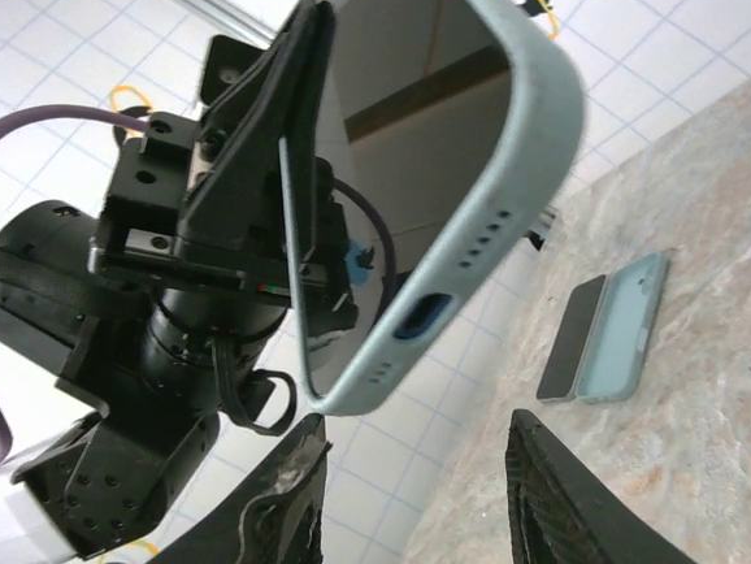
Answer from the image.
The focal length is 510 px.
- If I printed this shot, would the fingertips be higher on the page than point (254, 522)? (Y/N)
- Y.
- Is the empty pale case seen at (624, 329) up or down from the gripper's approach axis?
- Down.
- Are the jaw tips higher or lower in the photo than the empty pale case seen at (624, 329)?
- Lower.
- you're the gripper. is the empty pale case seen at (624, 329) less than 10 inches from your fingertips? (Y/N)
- N.
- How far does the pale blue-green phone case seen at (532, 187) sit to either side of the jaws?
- Right by 14 millimeters.
